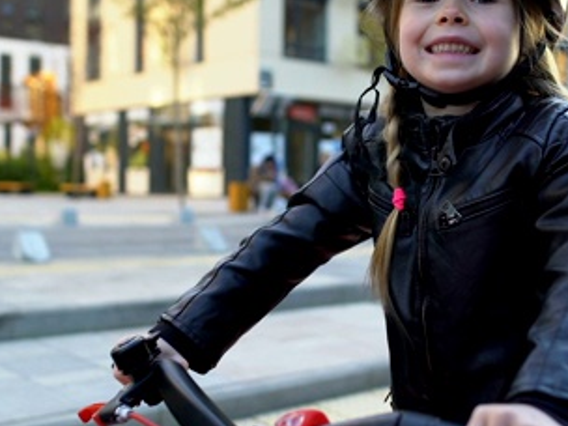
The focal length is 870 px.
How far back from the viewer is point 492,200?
4.68ft

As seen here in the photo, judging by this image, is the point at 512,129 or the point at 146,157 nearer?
the point at 512,129

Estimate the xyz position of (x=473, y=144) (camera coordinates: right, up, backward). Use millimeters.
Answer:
(324, 116, -1483)

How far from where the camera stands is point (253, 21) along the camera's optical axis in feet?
89.6

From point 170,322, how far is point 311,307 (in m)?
5.95

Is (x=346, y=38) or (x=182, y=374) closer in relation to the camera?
(x=182, y=374)

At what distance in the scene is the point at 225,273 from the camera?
1625 mm

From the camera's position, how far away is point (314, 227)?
5.53ft

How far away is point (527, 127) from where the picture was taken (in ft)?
4.77

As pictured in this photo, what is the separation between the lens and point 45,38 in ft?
204

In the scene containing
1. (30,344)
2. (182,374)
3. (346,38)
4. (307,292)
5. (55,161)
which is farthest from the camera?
(55,161)

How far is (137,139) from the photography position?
110 feet

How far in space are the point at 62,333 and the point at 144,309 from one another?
70 centimetres

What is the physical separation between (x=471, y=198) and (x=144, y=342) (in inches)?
23.3

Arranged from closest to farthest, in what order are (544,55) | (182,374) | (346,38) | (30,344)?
(182,374) < (544,55) < (30,344) < (346,38)

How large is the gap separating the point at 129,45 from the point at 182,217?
19.2m

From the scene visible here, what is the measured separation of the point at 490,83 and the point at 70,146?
4119 cm

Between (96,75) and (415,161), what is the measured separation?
35518 mm

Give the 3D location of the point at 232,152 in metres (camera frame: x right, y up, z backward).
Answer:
(-1.66, 1.96, -28.19)

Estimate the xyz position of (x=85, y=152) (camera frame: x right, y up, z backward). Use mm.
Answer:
(-8385, 2561, -36900)

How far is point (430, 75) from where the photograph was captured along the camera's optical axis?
4.85 feet

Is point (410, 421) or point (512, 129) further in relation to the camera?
point (512, 129)

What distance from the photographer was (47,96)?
3498cm
